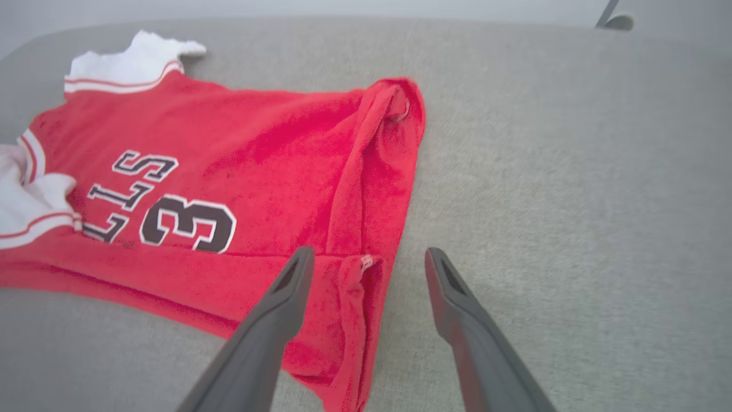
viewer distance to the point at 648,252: 178 millimeters
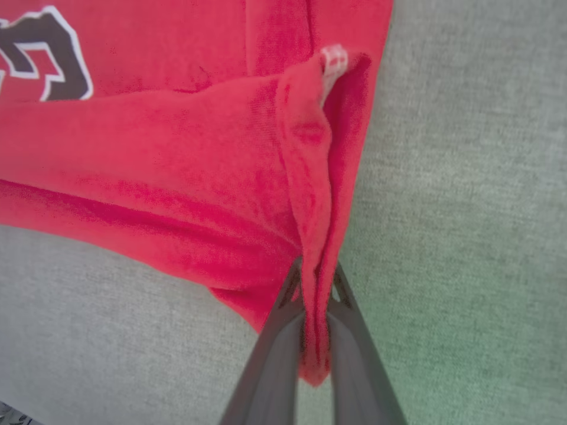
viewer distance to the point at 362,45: 93 millimeters
